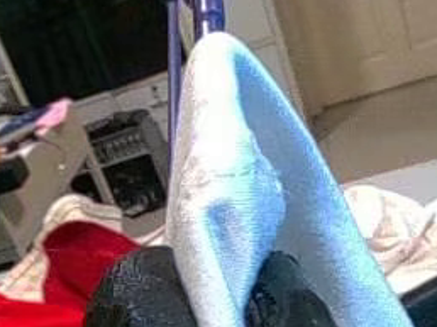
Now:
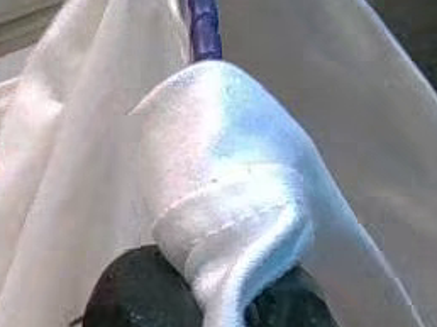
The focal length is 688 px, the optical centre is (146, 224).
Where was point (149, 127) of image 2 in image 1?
moved
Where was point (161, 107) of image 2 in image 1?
moved
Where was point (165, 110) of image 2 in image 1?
moved
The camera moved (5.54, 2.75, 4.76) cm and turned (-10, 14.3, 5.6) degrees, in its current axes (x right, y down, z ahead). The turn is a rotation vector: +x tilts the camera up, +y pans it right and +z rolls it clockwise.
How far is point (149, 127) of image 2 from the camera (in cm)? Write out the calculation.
In image 1: it moved, so can't triangulate
Depth by eye ≈ 8.5 cm
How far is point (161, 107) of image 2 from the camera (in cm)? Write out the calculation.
In image 1: it moved, so can't triangulate
Depth by eye ≈ 8.5 cm
